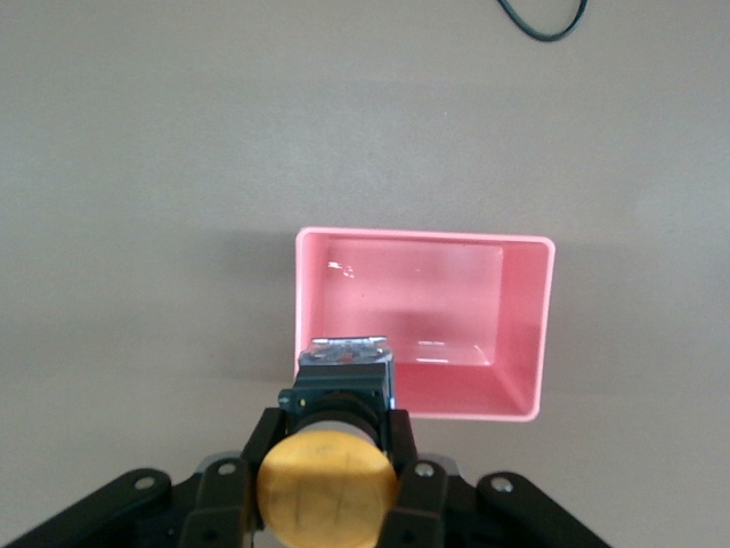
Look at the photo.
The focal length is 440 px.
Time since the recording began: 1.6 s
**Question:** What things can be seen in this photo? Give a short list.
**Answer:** Pink bin, black gripper, round yellow object, clear shiny item, dark cable, grey surface

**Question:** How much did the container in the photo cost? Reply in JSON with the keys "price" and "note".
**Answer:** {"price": null, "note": "The price can't be told from the photo."}

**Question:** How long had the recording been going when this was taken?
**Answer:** 1.6 seconds

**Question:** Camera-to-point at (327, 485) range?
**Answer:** 4.4 inches.

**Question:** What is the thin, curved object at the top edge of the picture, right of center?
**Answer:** A dark cable or cord

